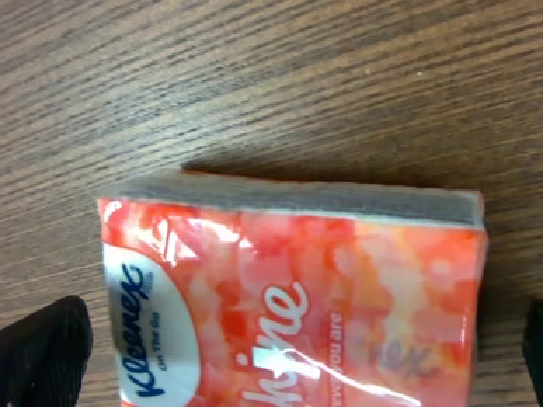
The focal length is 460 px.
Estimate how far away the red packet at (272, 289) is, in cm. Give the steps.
Physical size: about 7.1 cm
Endpoints: (108, 289), (477, 289)
Apparent size = 477 - 108 = 369 px
Distance = focal length * physical size / apparent size = 460 * 7.1 / 369 = 8.9 cm
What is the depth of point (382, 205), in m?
0.08
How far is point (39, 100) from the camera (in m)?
0.13
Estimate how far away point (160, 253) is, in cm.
8.8
